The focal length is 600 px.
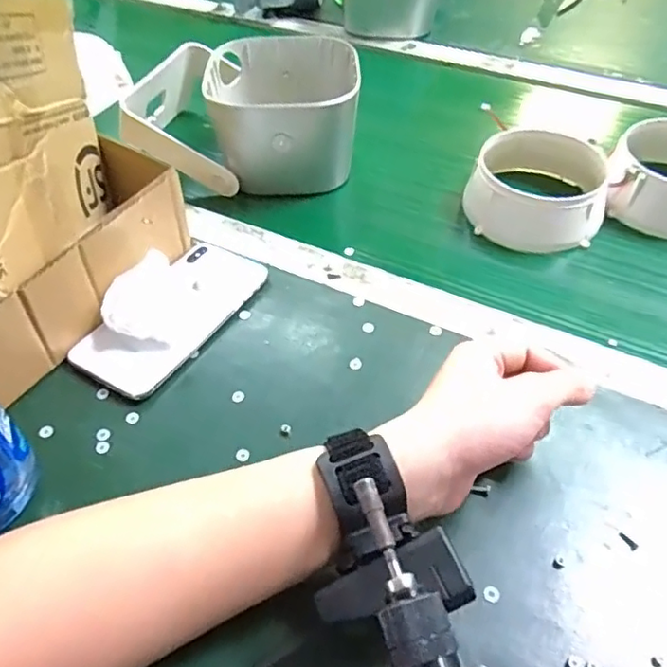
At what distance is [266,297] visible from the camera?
48.9cm

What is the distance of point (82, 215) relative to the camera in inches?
18.95

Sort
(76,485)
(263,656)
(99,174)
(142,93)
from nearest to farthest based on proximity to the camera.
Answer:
(263,656) → (76,485) → (99,174) → (142,93)

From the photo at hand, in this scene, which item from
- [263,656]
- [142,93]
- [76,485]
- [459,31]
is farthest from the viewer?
[459,31]

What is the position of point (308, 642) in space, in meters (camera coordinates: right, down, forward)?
(-0.013, 0.160, 0.308)

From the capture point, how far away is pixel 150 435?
1.320 feet

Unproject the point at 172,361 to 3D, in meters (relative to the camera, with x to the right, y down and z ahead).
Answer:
(-0.117, 0.020, 0.437)

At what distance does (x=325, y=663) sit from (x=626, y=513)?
0.648ft

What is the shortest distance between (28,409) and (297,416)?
0.187m

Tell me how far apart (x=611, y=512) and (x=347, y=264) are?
0.278 metres

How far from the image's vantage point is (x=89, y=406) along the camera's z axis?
41.8 centimetres

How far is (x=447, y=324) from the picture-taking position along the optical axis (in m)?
0.466

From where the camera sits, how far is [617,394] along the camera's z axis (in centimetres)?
42.5

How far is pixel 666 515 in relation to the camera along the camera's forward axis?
358mm

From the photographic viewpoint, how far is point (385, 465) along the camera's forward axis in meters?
0.288

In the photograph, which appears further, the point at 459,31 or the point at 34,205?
the point at 459,31

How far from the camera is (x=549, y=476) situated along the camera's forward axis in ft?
1.234

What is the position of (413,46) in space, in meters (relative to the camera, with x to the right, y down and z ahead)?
(0.108, -0.387, 0.807)

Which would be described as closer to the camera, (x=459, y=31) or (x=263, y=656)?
(x=263, y=656)

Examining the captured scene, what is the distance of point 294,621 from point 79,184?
14.38 inches

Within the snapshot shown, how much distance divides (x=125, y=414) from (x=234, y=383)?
7.7cm

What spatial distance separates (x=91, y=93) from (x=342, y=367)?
1.535 feet
